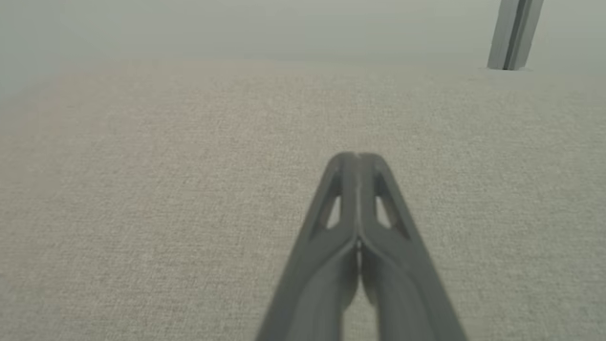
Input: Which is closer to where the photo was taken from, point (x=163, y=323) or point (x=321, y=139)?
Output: Point (x=163, y=323).
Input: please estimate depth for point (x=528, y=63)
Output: 75.6 cm.
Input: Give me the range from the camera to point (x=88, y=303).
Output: 22.8 cm.
